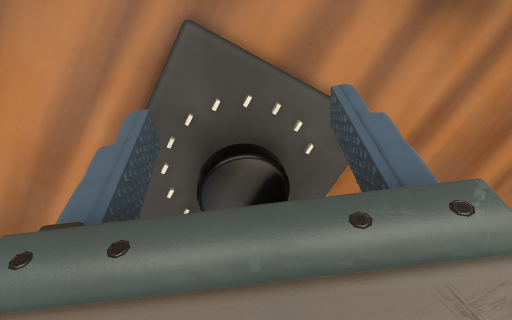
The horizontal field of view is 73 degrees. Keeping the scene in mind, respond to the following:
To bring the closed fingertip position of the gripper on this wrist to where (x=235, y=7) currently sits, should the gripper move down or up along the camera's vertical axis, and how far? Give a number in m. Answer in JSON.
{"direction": "up", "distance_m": 0.058}

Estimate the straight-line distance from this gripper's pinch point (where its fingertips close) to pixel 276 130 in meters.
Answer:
0.049

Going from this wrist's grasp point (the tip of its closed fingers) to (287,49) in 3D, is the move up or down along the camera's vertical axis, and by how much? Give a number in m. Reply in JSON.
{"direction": "up", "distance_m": 0.041}

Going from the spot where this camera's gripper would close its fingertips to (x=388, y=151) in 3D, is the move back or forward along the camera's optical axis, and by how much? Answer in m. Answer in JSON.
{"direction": "back", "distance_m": 0.053}

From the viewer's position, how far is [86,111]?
194 millimetres

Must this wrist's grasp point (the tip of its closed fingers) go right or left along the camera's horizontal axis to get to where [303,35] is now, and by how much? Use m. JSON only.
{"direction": "right", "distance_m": 0.032}

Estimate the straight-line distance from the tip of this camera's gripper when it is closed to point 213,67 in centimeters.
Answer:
4.0

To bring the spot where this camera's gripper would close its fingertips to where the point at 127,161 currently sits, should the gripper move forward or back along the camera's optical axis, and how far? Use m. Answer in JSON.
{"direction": "back", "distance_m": 0.038}

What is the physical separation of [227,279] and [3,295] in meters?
0.043

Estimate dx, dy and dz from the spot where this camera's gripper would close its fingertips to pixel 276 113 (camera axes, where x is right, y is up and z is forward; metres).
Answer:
(0.018, 0.007, 0.041)

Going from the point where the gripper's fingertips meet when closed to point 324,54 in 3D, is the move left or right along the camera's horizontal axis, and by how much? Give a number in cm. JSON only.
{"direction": "right", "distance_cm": 4.5}

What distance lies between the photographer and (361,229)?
0.228 ft

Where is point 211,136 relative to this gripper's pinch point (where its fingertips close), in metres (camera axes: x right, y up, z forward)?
(-0.020, -0.007, 0.042)

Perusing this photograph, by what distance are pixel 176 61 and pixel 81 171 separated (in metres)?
0.091

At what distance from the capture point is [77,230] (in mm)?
78

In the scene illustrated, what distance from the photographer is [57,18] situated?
0.560ft

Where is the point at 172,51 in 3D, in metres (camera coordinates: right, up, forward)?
(-0.043, 0.056, 0.180)

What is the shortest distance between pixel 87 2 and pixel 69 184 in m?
0.106

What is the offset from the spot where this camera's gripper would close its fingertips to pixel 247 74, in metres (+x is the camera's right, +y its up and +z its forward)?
(0.002, 0.026, 0.027)

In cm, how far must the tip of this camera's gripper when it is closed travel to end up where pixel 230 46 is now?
4.4
